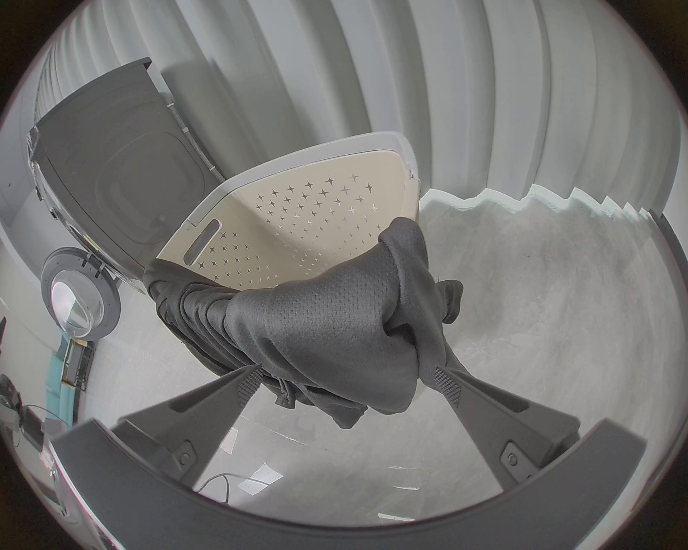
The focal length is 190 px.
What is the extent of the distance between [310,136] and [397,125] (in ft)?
0.97

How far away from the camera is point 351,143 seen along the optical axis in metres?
0.23

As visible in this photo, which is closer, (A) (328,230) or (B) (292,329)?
(B) (292,329)

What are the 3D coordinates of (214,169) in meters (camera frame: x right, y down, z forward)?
(-0.429, -0.346, 0.483)

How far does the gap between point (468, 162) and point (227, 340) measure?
2.327ft

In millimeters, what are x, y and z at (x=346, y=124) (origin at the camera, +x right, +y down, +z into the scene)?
(6, -438, 450)

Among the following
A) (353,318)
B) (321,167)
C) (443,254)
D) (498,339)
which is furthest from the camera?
(443,254)

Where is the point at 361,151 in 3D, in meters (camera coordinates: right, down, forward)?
(0.024, -0.172, 0.231)

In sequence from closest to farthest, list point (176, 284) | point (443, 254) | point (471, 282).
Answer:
point (176, 284) → point (471, 282) → point (443, 254)

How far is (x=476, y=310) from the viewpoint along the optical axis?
0.38 m

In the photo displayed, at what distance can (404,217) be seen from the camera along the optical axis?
90 millimetres

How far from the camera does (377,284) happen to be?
72 mm

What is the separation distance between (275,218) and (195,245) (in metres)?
0.18

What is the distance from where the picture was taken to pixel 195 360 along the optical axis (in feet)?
1.76

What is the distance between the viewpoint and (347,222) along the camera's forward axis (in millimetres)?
349

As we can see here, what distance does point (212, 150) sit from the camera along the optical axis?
0.49 m

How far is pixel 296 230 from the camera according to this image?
40.6cm

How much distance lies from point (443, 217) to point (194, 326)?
27.48 inches

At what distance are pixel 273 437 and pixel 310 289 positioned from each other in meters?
0.48

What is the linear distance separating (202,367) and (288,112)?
907mm

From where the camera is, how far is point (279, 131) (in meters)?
0.50

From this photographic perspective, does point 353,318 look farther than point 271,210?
No

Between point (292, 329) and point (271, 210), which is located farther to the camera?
point (271, 210)
